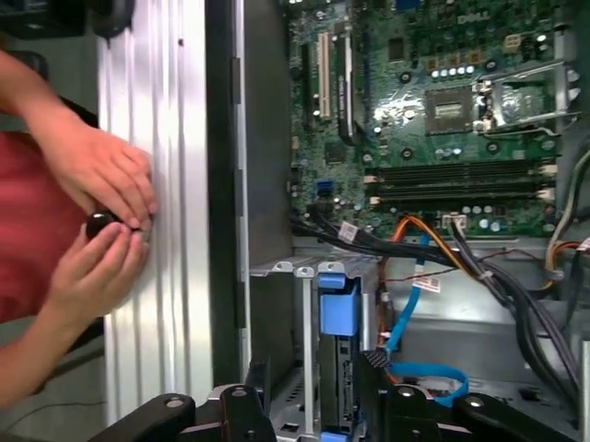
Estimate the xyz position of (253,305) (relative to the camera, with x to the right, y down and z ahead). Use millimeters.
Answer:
(-34, 67, 310)

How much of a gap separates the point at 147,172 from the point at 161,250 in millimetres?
103

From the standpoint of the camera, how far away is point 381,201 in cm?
35.2

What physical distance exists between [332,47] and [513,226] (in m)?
0.247

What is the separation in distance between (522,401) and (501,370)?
0.029 metres

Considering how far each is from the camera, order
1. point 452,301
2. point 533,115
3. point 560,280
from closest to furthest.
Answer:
point 560,280
point 533,115
point 452,301

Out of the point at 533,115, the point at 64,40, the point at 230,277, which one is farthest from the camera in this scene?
the point at 64,40

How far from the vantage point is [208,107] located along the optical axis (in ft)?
0.819

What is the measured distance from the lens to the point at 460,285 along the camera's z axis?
1.178 ft

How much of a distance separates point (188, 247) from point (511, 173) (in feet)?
1.201

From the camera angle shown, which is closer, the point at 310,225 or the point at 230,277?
the point at 230,277

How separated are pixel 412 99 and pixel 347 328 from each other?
0.237m

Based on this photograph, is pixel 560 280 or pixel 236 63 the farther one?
pixel 560 280

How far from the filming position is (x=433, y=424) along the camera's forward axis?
9.5 cm

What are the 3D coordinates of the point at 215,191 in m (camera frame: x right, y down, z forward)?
(-0.053, -0.023, 0.249)

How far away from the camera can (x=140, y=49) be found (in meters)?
0.489

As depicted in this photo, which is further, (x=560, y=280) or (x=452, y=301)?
(x=452, y=301)

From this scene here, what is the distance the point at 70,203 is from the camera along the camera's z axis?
2.179 feet

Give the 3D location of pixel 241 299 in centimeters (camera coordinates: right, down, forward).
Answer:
(-3.5, 5.0, 25.0)

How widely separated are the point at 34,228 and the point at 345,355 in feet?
1.925

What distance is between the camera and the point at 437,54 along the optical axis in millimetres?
346

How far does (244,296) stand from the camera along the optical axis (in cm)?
25.0

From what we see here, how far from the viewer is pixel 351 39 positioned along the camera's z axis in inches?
12.02
